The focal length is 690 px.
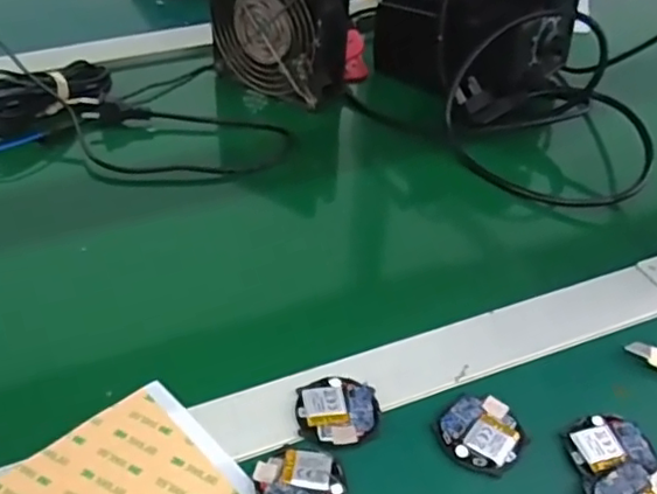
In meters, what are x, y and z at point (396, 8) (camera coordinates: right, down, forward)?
(0.059, -0.211, 0.632)

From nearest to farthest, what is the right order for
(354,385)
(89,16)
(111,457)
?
(111,457) → (354,385) → (89,16)

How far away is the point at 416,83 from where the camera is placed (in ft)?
2.151

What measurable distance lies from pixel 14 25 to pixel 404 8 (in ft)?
1.876

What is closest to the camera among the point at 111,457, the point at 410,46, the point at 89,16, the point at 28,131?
the point at 111,457

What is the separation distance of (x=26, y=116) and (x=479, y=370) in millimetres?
451

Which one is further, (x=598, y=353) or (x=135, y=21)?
(x=135, y=21)

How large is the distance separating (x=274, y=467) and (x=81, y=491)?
9.5cm

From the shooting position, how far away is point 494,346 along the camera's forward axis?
41.0cm

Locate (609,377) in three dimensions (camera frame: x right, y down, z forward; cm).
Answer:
(15.9, 7.5, 39.8)

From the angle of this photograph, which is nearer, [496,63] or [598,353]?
[598,353]

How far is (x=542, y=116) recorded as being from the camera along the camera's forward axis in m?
0.594

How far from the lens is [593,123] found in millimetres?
693

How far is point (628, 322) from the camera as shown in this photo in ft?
1.431

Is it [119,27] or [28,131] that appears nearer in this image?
[28,131]

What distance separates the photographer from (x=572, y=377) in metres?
0.394

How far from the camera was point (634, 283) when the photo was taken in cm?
45.9

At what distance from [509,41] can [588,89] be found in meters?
0.075

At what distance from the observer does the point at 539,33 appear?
2.015 ft

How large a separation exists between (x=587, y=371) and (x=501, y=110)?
262 millimetres

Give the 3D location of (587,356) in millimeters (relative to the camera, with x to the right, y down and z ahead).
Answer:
(149, 64, 405)

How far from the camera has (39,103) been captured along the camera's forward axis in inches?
23.93
